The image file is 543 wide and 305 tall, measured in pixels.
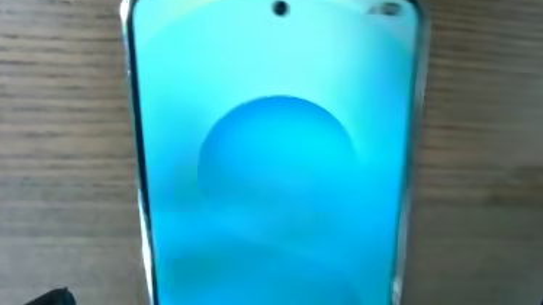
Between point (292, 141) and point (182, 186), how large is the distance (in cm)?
3.0

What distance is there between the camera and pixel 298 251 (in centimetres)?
13.0

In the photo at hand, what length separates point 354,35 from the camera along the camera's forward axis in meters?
0.111

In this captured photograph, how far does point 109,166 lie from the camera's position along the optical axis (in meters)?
0.127

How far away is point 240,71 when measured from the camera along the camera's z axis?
11.3 cm

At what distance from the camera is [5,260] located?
135 millimetres

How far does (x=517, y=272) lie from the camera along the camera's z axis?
14.8 centimetres

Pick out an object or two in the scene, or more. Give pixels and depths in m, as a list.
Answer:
- phone (270, 177): 0.122 m

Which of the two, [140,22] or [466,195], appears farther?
[466,195]

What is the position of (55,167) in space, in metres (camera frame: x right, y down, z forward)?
(-0.055, 0.004, 0.127)

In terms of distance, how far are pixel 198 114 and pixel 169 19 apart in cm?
2.3

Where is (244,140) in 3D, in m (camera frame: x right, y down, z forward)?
(-0.006, -0.003, 0.119)

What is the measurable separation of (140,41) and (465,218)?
10.5cm

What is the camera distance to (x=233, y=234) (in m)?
0.127

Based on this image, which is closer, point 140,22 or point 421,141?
point 140,22

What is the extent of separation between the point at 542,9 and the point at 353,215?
0.076 metres

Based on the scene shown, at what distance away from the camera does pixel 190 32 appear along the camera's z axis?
110mm
